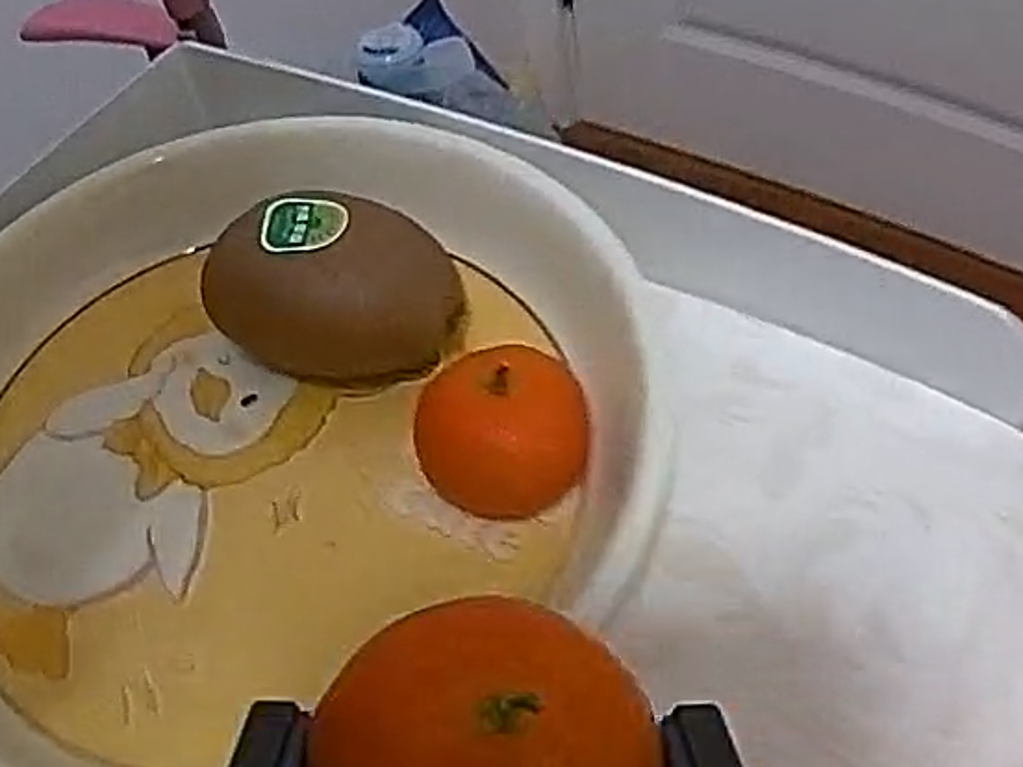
Input: With x counting up from the image's left edge, would assigning the small tangerine at (503,432)'s x to the brown kiwi at (330,293) by mistake give an x that is too large or too small?
Output: Too large
Input: If the photo were flipped vertically, which side would the brown kiwi at (330,293) be on, left or right?
Output: Left
Input: Which of the brown kiwi at (330,293) or the small tangerine at (503,432) survives longer if the picture is cropped upward from its bottom?
Output: The brown kiwi
